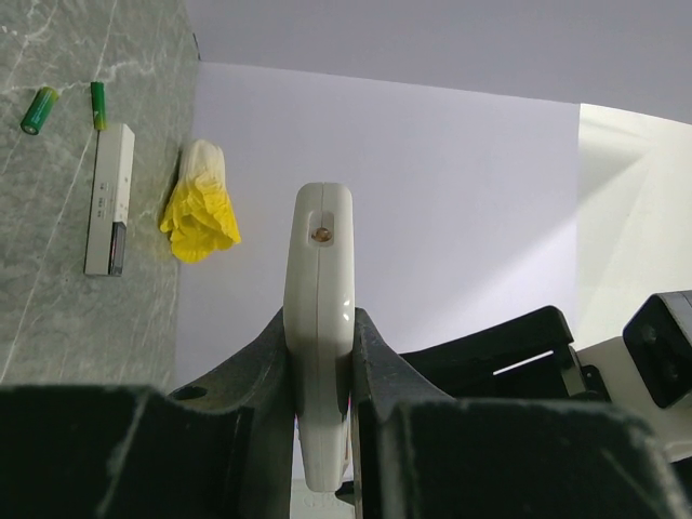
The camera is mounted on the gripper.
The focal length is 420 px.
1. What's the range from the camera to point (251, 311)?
82.0 cm
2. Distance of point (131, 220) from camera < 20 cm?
no
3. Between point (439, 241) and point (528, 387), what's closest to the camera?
point (528, 387)
